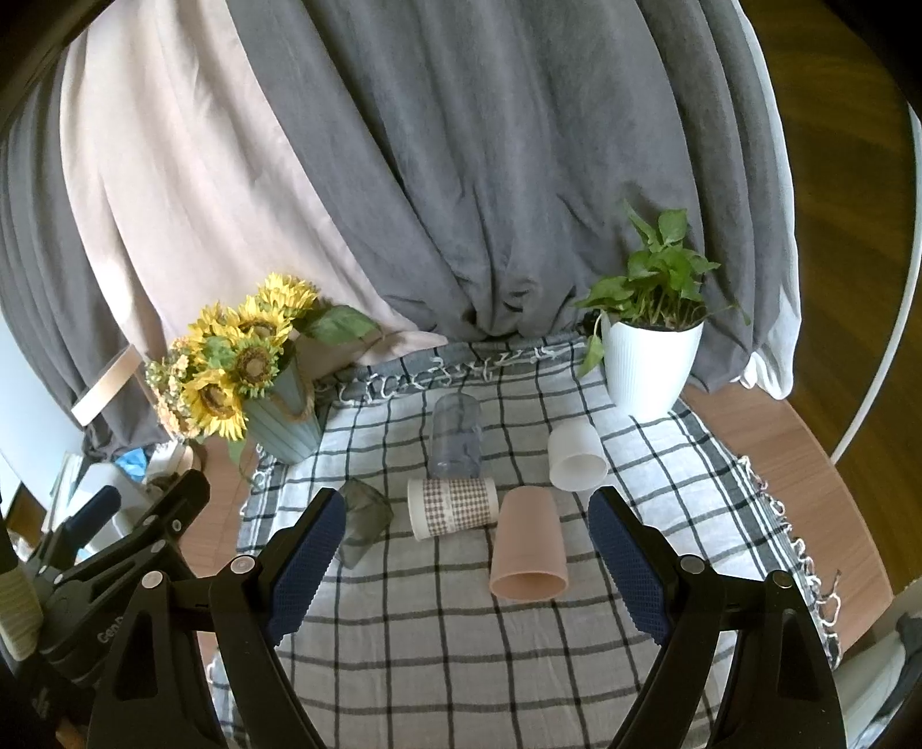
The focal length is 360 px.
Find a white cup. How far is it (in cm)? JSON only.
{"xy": [577, 456], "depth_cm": 35.1}
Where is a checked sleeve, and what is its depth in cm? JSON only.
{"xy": [453, 507], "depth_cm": 34.4}
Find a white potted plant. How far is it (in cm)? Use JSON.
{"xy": [652, 358], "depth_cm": 36.3}
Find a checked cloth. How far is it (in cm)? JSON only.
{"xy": [438, 634], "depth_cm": 28.7}
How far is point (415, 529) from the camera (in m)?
0.339
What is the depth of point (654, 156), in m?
0.308
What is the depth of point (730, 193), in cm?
27.5
